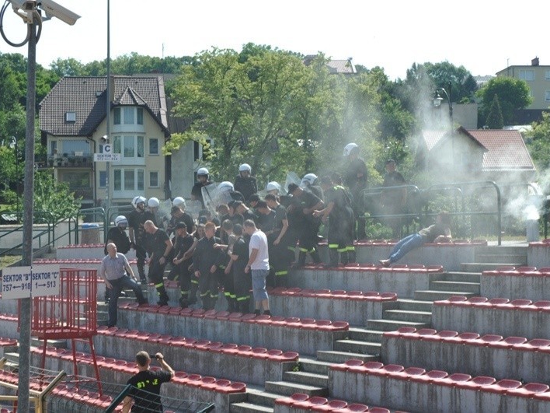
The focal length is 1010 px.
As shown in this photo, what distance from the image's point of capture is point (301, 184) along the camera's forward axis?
55.5 feet

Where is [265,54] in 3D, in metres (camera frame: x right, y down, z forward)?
(-0.58, -9.09, 60.38)

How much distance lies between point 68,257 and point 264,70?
118ft

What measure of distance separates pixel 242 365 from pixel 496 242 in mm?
5536

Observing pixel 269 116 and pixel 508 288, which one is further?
pixel 269 116

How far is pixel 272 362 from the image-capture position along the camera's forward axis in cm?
1339

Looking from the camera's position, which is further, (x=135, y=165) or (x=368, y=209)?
(x=135, y=165)

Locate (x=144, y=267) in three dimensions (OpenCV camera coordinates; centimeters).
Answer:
(-264, 124, 2044)

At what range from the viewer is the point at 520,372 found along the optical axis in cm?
1099

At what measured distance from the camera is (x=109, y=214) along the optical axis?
82.9 feet

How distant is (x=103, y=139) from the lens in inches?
1158

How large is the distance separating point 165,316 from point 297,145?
4276 centimetres

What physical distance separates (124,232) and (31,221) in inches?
359

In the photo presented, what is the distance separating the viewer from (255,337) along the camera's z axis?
14791 millimetres

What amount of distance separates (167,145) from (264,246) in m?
46.3

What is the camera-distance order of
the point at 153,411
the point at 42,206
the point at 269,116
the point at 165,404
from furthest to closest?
1. the point at 269,116
2. the point at 42,206
3. the point at 165,404
4. the point at 153,411

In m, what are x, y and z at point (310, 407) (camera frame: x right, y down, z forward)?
(0.40, 2.27, 11.47)

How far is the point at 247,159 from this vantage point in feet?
190

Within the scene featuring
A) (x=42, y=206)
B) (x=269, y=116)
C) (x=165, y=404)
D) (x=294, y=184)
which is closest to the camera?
(x=165, y=404)

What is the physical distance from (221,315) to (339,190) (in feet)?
8.78

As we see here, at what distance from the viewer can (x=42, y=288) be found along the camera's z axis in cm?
1098

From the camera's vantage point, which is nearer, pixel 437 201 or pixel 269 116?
pixel 437 201

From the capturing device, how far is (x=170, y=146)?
60.4 meters
